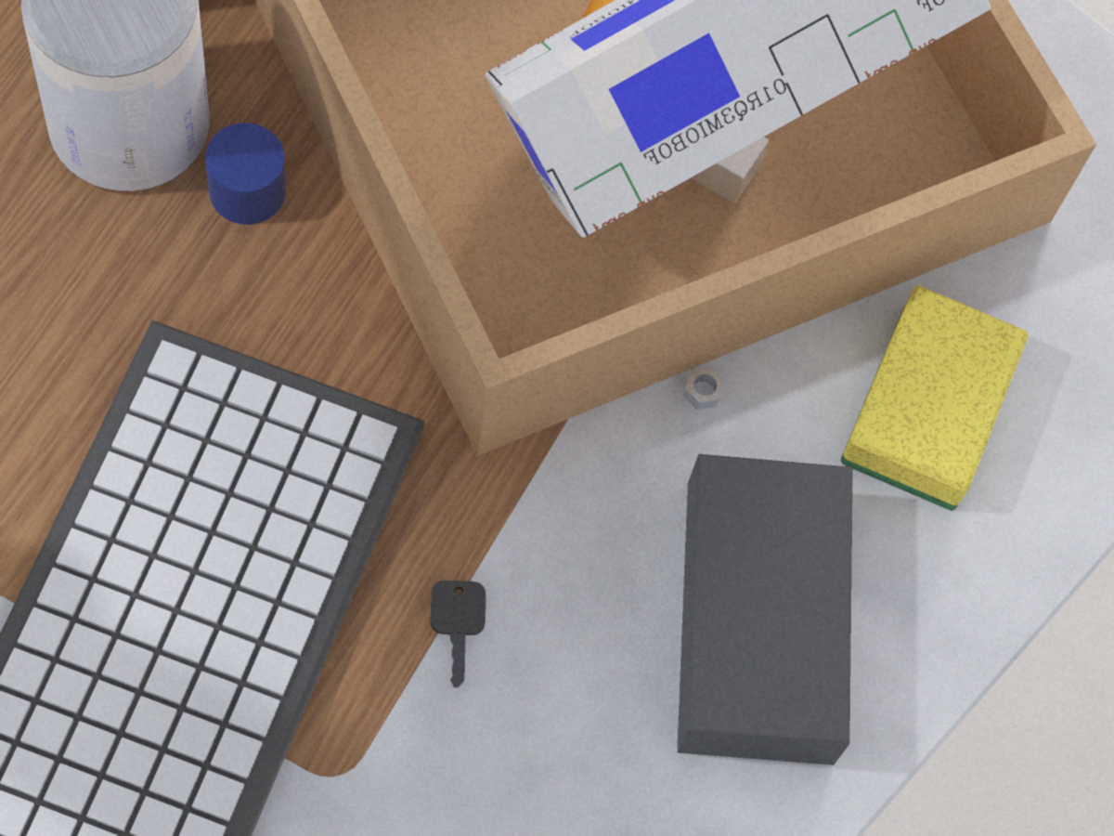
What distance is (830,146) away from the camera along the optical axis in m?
1.14

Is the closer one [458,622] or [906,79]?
[458,622]

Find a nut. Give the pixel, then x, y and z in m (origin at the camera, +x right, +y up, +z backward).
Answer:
(711, 380), at (0.070, 0.017, -1.086)

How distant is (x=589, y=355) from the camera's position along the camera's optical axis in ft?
3.34

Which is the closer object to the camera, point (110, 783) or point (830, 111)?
point (110, 783)

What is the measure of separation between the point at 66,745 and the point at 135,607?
6.4 centimetres

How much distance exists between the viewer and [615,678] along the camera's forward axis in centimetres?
103.3

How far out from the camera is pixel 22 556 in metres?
1.03

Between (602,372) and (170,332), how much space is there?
193 mm

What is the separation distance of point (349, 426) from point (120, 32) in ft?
0.64

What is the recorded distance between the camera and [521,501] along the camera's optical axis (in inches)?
41.77

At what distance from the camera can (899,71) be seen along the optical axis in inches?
45.67

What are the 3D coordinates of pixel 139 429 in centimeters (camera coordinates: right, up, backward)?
(-18.1, -0.5, -104.1)

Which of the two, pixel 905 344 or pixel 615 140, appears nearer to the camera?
pixel 615 140

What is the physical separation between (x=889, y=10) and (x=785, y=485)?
0.21 meters

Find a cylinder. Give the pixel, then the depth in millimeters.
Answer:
[246,173], 1077 millimeters

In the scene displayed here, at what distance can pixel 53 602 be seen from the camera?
3.305ft

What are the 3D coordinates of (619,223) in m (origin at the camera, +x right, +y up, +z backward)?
(0.029, 0.090, -1.115)

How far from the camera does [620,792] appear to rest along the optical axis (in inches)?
39.90
